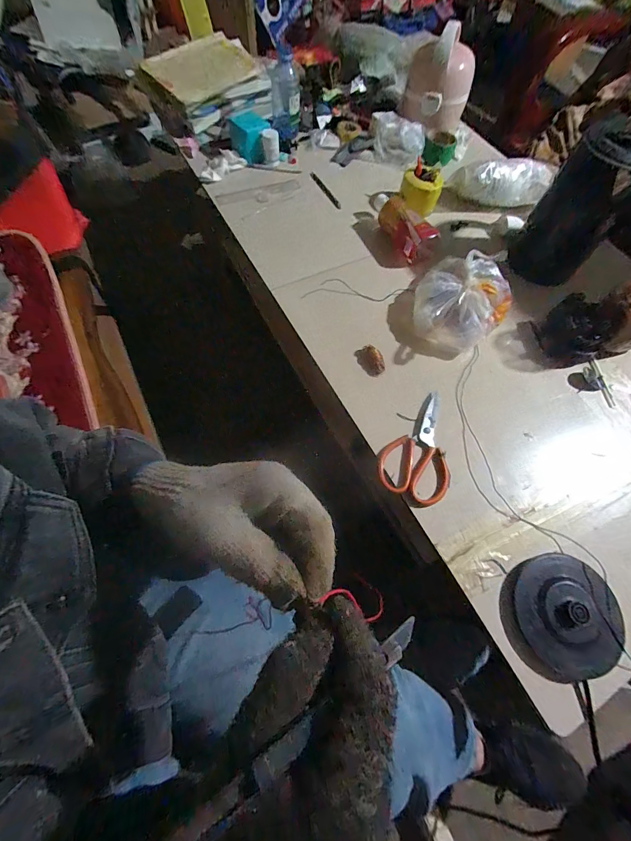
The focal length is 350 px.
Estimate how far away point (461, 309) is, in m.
0.592
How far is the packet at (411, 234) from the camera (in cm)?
73.5
